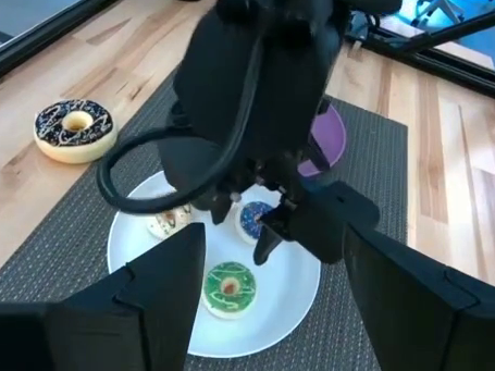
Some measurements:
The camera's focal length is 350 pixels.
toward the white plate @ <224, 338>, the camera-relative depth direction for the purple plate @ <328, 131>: closer
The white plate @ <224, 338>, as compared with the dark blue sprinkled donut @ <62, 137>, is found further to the right in the image.
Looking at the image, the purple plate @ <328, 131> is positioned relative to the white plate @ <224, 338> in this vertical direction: up.
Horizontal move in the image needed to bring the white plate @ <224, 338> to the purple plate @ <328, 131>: right.
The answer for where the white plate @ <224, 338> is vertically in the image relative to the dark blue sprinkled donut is down.
